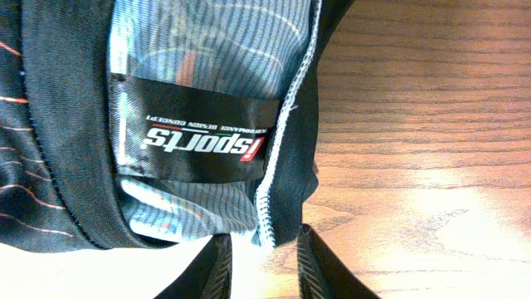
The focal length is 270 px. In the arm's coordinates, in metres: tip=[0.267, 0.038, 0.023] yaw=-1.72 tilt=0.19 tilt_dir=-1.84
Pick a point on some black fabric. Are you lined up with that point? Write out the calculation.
Black fabric: pixel (191, 133)
Spot straight below the gripper: (258, 230)
Gap right in the image ≈ -0.020 m
Gap up in the image ≈ 0.044 m
Image right, in the arm's axes = (cos(yaw), sin(yaw)) = (cos(-1.72), sin(-1.72)) = (-0.149, -0.989)
Image up, in the arm's axes = (-sin(yaw), cos(yaw)) = (0.989, -0.149)
Move = gap right × image right + gap up × image up = -0.020 × (-0.149, -0.989) + 0.044 × (0.989, -0.149) = (0.046, 0.013) m
Target = tip + move = (0.267, 0.038) + (0.046, 0.013) = (0.313, 0.051) m
Distance to move = √(0.046² + 0.013²) = 0.048 m
Lined up (within 0.02 m)? 0.048 ≥ 0.02, so no
